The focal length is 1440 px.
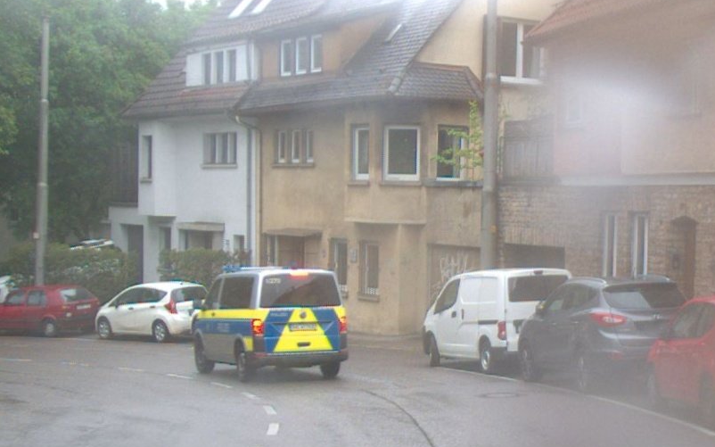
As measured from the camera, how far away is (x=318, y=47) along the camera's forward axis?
41.0m

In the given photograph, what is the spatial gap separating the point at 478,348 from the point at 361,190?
37.3ft

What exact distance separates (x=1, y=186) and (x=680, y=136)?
36.8 m

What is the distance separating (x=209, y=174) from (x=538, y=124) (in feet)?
53.5

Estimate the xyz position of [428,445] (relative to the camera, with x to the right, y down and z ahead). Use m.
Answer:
(0.73, 2.19, 14.81)

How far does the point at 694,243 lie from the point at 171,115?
24.8 m

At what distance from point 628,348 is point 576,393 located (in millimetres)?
999

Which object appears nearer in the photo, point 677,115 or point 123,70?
point 677,115

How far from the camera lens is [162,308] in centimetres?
3931

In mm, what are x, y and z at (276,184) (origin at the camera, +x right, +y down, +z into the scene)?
(-2344, -1092, 42754)

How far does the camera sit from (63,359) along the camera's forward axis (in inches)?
1356

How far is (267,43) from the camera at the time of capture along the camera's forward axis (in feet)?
142

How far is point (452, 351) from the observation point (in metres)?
28.0

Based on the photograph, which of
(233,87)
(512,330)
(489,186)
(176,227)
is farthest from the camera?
(176,227)

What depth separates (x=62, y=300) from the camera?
42578mm

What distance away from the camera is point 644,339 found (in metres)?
20.6

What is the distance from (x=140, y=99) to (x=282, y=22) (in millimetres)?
8761

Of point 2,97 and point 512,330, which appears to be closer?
point 512,330

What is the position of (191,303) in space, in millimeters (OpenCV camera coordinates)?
(-4435, 2074, 39245)

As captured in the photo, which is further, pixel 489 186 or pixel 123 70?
pixel 123 70

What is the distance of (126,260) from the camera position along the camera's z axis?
4572 centimetres

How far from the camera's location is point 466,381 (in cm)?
2409

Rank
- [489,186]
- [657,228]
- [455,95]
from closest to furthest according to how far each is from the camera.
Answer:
[657,228], [489,186], [455,95]
